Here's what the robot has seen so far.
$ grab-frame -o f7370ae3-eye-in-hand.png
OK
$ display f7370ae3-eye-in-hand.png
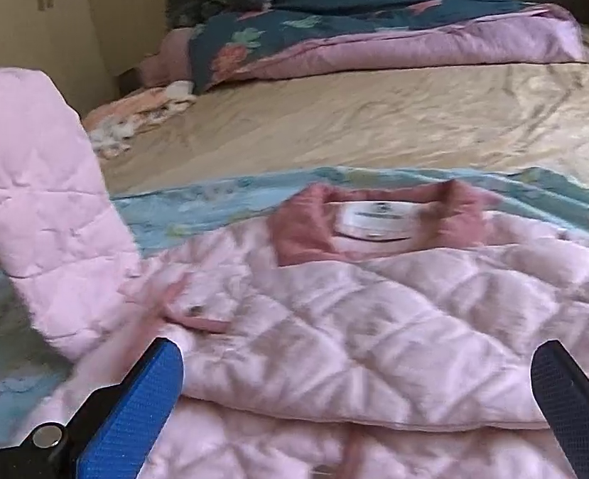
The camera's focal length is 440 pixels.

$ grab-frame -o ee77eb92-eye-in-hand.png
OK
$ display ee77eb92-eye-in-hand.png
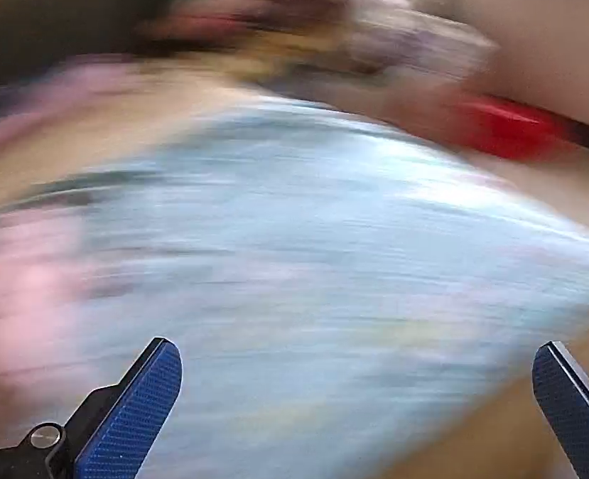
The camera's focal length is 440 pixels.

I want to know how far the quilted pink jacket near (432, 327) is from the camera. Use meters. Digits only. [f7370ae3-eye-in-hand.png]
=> 0.300
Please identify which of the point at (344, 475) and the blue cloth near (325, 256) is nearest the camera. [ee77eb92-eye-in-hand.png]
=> point at (344, 475)
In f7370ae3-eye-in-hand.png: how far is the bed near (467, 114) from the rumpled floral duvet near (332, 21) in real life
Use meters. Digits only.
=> 0.630
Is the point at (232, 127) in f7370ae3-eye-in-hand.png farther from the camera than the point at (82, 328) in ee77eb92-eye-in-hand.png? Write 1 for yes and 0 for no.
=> 1
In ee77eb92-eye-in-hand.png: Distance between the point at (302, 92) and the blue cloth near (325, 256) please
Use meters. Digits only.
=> 1.478
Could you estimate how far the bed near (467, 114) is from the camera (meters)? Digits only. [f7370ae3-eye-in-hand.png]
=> 0.755
